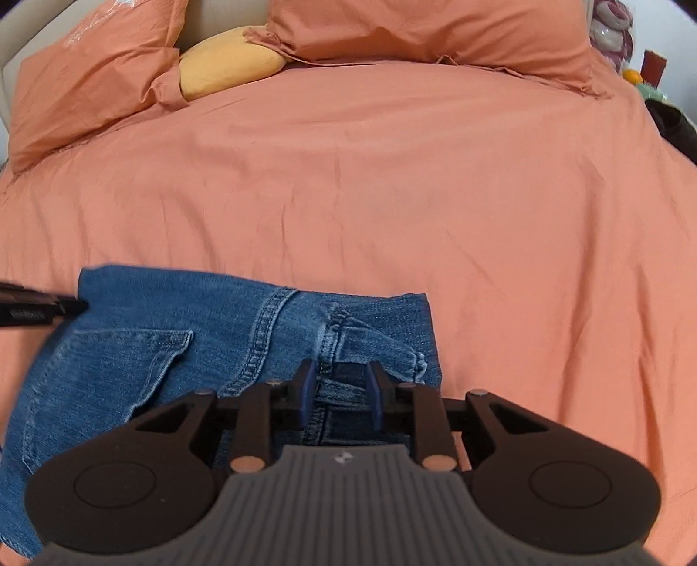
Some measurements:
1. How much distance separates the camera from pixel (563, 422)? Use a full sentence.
Pixel (563, 422) lies at roughly 169 mm from the camera.
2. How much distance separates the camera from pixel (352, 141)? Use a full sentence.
Pixel (352, 141) lies at roughly 320 mm from the camera.
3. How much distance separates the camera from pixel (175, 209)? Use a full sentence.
Pixel (175, 209) lies at roughly 295 mm from the camera.
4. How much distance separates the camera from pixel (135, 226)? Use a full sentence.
Pixel (135, 226) lies at roughly 292 mm from the camera.
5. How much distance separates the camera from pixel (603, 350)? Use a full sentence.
Pixel (603, 350) lies at roughly 188 mm from the camera.
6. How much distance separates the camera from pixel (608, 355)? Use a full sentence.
Pixel (608, 355) lies at roughly 185 mm from the camera.
